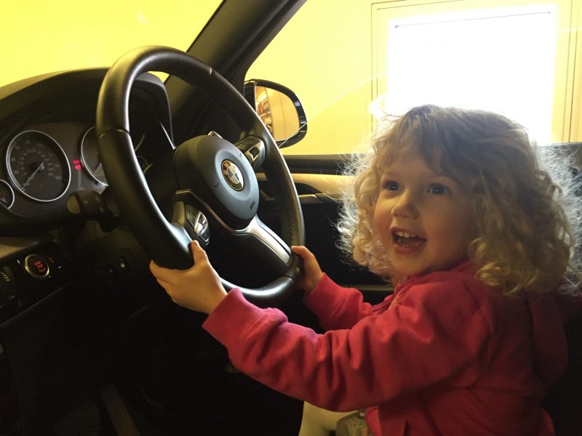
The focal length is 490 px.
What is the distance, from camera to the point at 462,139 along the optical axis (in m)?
0.73

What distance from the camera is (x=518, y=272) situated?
65cm

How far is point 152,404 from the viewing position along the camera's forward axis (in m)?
1.17

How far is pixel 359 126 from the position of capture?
259 centimetres

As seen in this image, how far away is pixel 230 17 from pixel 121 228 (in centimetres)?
48

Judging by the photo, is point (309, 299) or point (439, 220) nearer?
point (439, 220)

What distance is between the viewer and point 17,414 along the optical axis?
867 millimetres

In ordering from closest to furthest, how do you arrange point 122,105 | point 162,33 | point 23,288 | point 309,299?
point 122,105, point 23,288, point 309,299, point 162,33

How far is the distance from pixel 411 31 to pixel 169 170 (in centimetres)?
229

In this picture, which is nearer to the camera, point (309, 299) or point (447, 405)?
point (447, 405)

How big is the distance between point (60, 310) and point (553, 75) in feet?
8.17

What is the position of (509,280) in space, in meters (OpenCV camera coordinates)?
(0.29, 0.08, 0.65)

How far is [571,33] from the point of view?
7.99 feet

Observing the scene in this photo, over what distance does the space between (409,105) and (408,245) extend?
264 millimetres

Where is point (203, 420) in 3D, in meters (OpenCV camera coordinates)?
(-0.22, 0.51, 1.25)

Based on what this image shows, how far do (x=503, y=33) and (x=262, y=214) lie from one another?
1.90 metres

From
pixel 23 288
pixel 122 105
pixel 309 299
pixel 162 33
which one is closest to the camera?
pixel 122 105

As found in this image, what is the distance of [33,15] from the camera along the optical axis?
2.51 metres

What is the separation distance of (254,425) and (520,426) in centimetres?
78

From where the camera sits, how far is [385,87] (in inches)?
106

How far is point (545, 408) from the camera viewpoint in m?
0.87

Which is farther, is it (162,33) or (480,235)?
(162,33)

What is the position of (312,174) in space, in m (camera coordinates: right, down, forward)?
(0.07, -0.13, 1.51)
